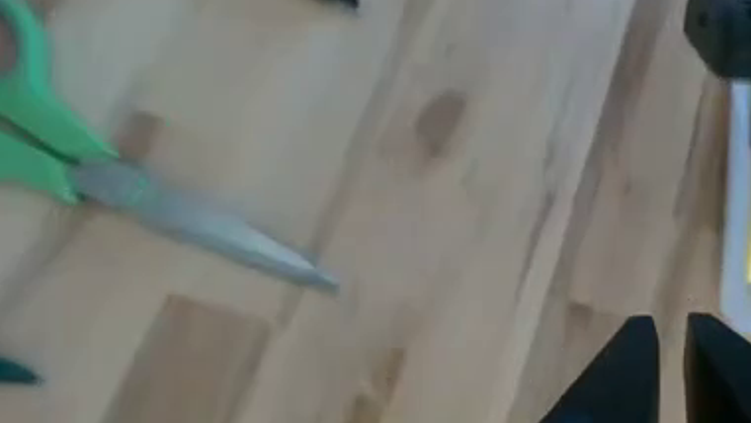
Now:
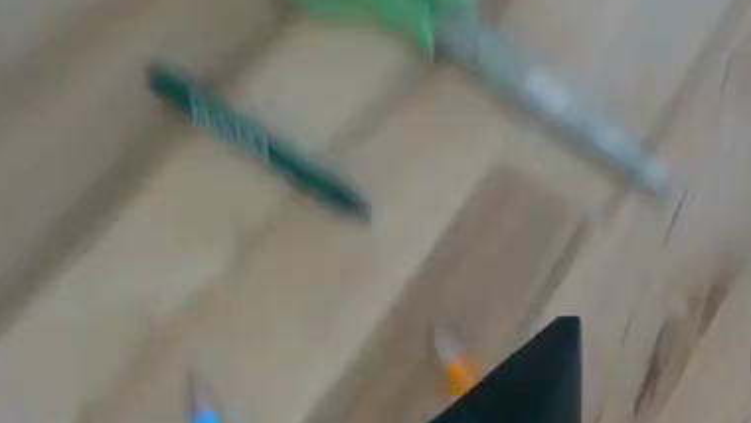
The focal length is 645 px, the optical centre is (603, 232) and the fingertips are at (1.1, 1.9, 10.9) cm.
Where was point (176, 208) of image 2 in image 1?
out of view
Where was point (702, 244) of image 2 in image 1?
[381, 319]
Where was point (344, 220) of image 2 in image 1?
[12, 389]
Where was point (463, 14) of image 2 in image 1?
[104, 162]
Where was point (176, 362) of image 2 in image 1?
out of view
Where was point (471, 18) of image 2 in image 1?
[113, 164]
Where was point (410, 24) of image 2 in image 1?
[47, 184]
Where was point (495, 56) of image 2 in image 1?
[145, 196]
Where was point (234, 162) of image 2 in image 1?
out of view
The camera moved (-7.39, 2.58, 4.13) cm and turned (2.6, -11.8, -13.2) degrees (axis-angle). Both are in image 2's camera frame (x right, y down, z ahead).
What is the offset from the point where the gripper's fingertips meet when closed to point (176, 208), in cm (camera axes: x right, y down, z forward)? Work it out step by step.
Same point in image 1: out of view, so can't triangulate
Depth ≈ 20.1 cm
Right of the camera ≈ -13.5 cm
Down from the camera ≈ -0.8 cm
From the fingertips = (right, down, depth) - fingertips = (-13.5, -0.8, 20.1) - (1.1, 1.9, 10.9) = (-14.6, -2.7, 9.2) cm
Would closing now pinch that exact spot? no
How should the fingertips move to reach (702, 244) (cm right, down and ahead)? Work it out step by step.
Same point in image 1: (381, 319)
Lens distortion: small
With the camera's turn undone = (381, 319) rotated by (-2.6, 11.8, 13.2) degrees = (503, 308)
Disparity in x = 503 - 702 = -199 px
Pixels from centre = 503 - 603 = -100 px
Depth = (focal length × move right - pixels from centre × move ahead) / disparity = (645 × (-7.39) - (-100) × 4.13) / (-199) = (-4766.55 - (-413)) / (-199) = -4353.55 / (-199) = 21.9 cm
Right of the camera = (x - centre x) × depth / focal length = (702 - 603) × 21.9 / 645 = 3.4 cm
Down from the camera = (y - centre y) × depth / focal length = (244 - 232) × 21.9 / 645 = 0.4 cm
From the fingertips = (right, down, depth) - fingertips = (3.4, 0.4, 21.9) - (1.1, 1.9, 10.9) = (2.3, -1.5, 11.0) cm
Would closing now pinch that exact spot? no
